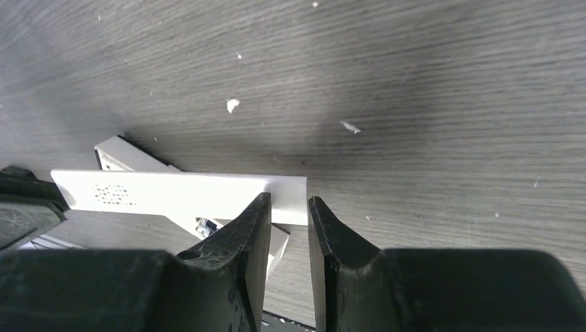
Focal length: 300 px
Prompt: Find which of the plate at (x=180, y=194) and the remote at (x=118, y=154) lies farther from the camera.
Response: the remote

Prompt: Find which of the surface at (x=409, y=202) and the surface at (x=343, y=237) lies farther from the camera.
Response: the surface at (x=409, y=202)

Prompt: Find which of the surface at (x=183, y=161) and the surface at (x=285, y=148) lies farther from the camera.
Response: the surface at (x=183, y=161)

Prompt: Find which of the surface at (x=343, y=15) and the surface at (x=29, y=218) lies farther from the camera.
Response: the surface at (x=29, y=218)

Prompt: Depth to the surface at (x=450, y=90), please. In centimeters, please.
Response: 10.6cm

